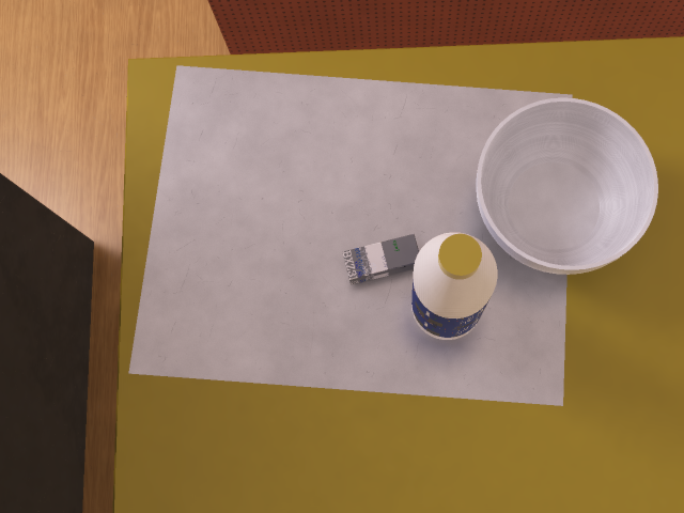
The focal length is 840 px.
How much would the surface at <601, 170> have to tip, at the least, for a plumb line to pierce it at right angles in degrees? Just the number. 44
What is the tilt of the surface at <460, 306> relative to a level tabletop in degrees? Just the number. 63
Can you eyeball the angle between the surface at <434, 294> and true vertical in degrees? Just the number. 27
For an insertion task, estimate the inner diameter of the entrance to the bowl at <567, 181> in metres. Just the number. 0.148
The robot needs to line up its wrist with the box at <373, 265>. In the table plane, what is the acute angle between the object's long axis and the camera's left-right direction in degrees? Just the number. 14
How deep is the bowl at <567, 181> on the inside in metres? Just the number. 0.066
